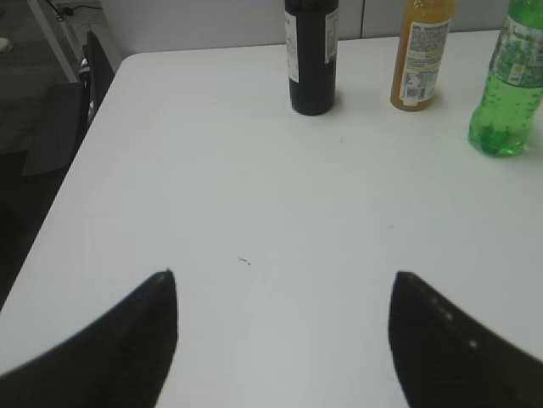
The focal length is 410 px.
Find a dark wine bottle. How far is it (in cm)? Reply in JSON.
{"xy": [311, 55], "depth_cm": 47.3}
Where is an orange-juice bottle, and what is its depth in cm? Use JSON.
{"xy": [420, 55], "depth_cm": 45.7}
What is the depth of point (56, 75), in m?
1.900
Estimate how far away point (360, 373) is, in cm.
32.0
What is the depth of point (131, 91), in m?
0.604
